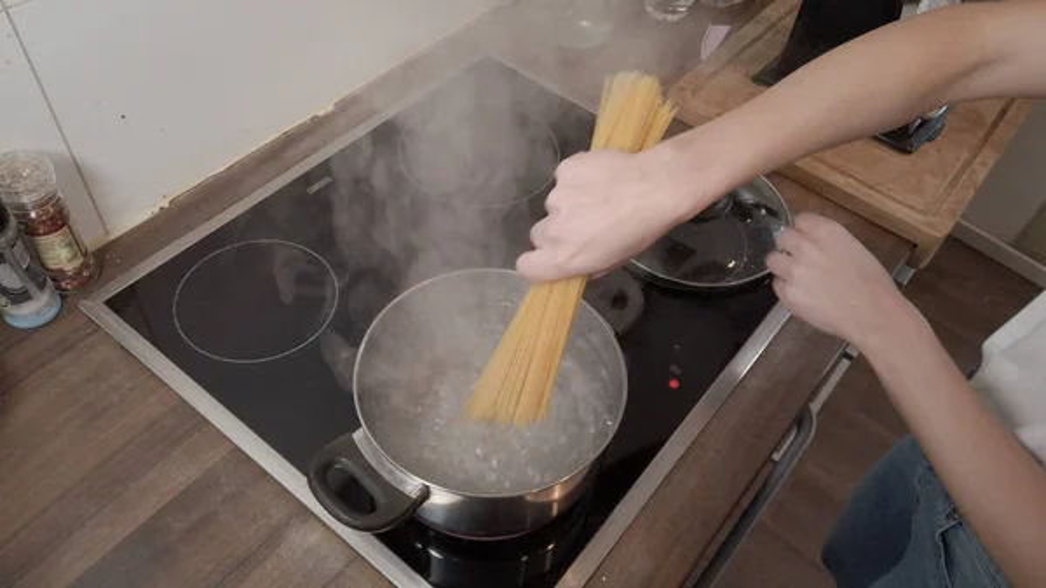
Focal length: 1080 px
Prompt: i need the depth for the bundle of spaghetti
Response: approx. 69.9 centimeters

Prompt: Of the two, the stainless steel pot at 448,444 and the point at 431,178, which is closest to the camera?
Response: the stainless steel pot at 448,444

Prompt: Quick one: depth of the metal pot rim at 475,494?
Response: approx. 70.1 centimeters

Prompt: what depth is the point at 605,217 at
Response: approx. 66.7 centimeters

Prompt: Along the viewing direction, how far away is the point at 1036,47?
Response: approx. 73.8 centimeters

Prompt: Looking at this photo, what's the depth of the point at 393,376?
Response: approx. 83.0 centimeters

Prompt: What is the direct line distance between the bundle of spaghetti at 558,302 and the stainless steel pot at 448,444?
Response: approx. 17.0 centimeters

